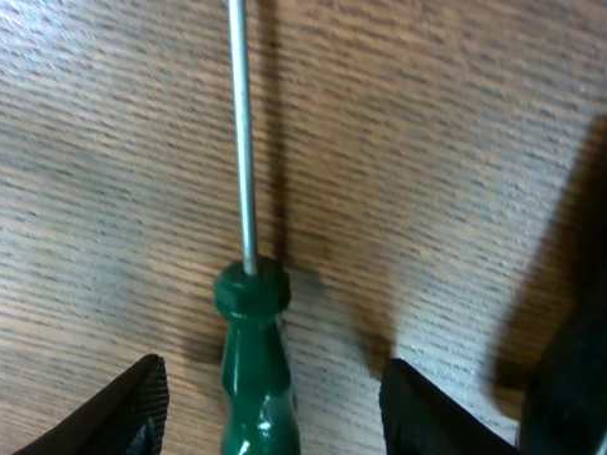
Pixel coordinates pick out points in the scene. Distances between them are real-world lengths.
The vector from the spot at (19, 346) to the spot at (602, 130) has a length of 14.1 centimetres.
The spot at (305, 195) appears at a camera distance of 8.5 centimetres.
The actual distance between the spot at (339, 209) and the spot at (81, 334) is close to 7.2 centimetres.
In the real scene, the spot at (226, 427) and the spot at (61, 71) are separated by 8.3 centimetres, point to point.
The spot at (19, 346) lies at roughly 10.2 centimetres from the camera.
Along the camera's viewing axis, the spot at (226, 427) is 9.1 centimetres out.
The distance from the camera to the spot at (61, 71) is 7.6 centimetres.
